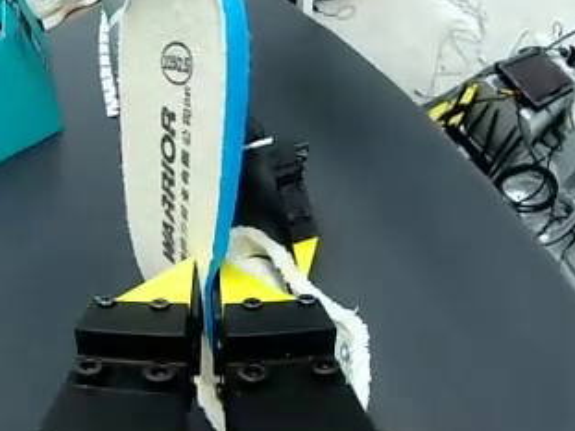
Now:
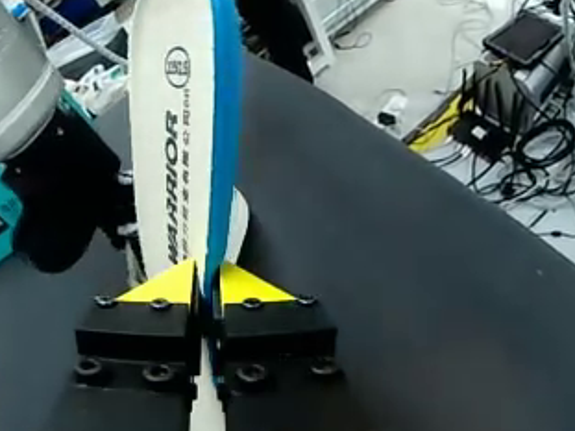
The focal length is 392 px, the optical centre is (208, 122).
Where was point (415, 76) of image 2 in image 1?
[395, 68]
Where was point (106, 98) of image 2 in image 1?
[55, 2]
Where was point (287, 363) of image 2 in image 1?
on the gripper
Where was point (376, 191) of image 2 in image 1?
[483, 267]
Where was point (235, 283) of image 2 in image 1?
on the gripper
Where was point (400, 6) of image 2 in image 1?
out of view
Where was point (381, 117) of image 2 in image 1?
hidden
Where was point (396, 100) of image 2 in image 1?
hidden
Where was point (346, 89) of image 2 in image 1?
hidden
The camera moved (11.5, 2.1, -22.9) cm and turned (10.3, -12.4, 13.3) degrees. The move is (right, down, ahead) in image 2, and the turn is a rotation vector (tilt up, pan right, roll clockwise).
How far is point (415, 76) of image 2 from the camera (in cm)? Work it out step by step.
Same point in image 1: (395, 68)
Lens distortion: too large to triangulate
Estimated depth ≈ 151.6 cm
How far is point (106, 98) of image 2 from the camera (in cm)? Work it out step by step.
Same point in image 1: (55, 2)
Lens distortion: too large to triangulate
Estimated depth ≈ 139.7 cm
